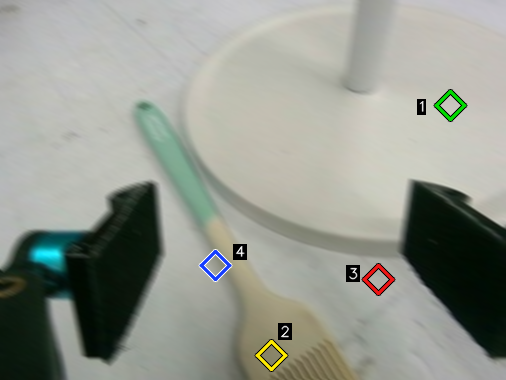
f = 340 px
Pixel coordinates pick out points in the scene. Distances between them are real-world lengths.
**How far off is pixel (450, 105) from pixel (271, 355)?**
16 centimetres

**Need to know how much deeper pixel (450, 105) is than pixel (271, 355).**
7 centimetres

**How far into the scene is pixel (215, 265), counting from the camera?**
15 centimetres

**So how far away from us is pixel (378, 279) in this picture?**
14 centimetres

